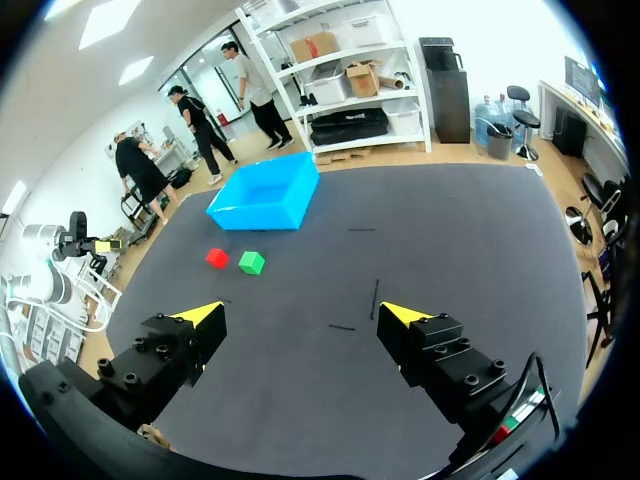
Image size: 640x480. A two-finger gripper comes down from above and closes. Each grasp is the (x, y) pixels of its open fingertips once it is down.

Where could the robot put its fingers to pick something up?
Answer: [[245, 282], [264, 249]]

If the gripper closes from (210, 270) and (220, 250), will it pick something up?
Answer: Yes

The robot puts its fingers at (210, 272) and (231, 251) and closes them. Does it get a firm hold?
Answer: Yes

